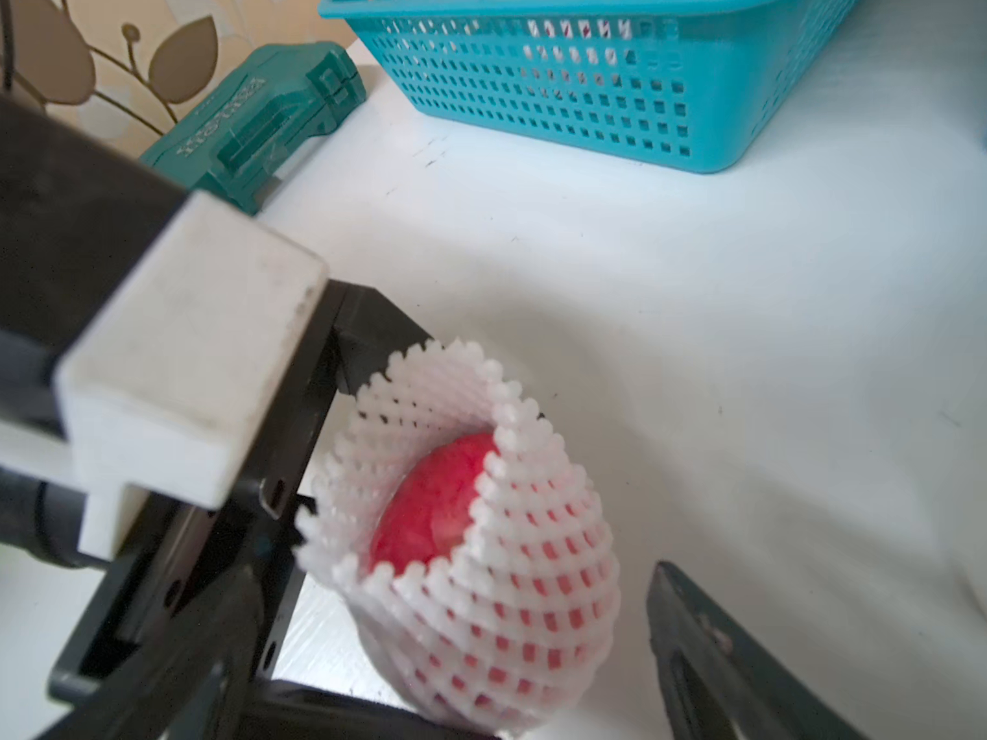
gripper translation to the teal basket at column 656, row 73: right by 10 cm, up by 10 cm, forward by 17 cm
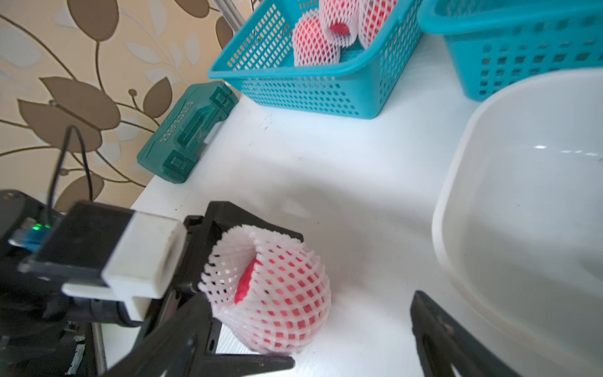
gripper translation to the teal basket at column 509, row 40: right by 15 cm, up by 11 cm, forward by 12 cm
